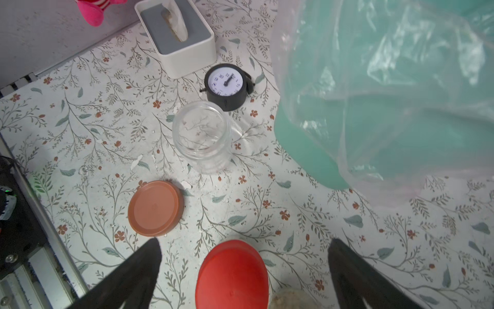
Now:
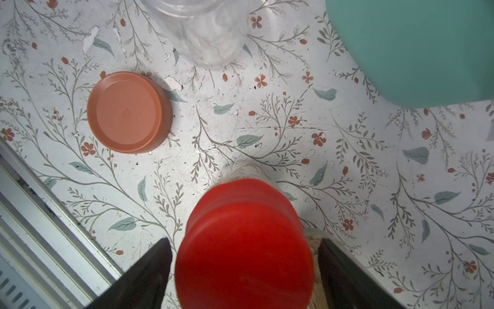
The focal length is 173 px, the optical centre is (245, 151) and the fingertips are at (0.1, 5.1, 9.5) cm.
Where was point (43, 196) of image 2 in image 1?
[74, 280]
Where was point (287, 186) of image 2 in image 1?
[267, 254]
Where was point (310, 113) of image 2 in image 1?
[276, 197]
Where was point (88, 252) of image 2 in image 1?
out of view
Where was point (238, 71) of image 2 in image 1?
[228, 174]
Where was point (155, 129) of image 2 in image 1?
[173, 216]
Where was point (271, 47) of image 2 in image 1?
[247, 159]
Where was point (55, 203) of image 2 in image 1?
[82, 286]
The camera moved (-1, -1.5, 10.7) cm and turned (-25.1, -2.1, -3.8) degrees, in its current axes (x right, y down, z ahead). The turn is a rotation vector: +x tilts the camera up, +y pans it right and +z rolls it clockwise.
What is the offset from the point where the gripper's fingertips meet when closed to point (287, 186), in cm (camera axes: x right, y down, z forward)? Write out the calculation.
Match in image 1: (267, 254)
Lens distortion: small, but non-square pixels can throw off triangulation
Estimated depth ≈ 20.9 cm
Right of the camera ≈ 5.1 cm
Down from the camera ≈ 3.9 cm
From the fingertips = (right, down, depth) - fingertips = (5.1, 3.9, 20.9) - (0.1, 5.1, 9.5) = (5.0, -1.2, 11.4) cm
Between the fingers? no
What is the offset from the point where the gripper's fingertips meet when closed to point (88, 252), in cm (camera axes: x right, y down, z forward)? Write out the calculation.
Match in image 1: out of view, so can't triangulate
Estimated depth ≈ 21.0 cm
Right of the camera ≈ -19.0 cm
Down from the camera ≈ 11.6 cm
From the fingertips = (right, down, depth) - fingertips = (-19.0, 11.6, 21.0) - (0.1, 5.1, 9.5) = (-19.1, 6.5, 11.5) cm
Between the fingers? no
